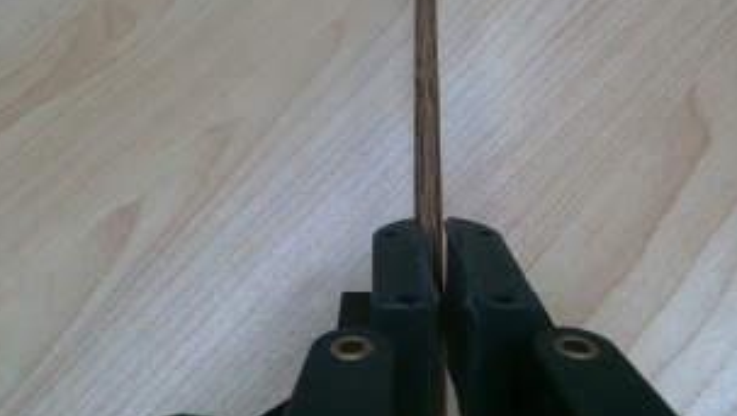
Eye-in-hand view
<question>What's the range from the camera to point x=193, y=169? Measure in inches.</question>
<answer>6.1 inches</answer>
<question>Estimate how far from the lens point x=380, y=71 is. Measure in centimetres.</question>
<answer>16.3 centimetres</answer>
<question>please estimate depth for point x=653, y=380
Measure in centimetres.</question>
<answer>12.2 centimetres</answer>
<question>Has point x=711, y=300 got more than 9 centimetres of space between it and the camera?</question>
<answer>yes</answer>
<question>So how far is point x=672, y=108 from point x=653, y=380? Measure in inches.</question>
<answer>3.1 inches</answer>
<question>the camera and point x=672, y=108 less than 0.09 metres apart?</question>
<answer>no</answer>
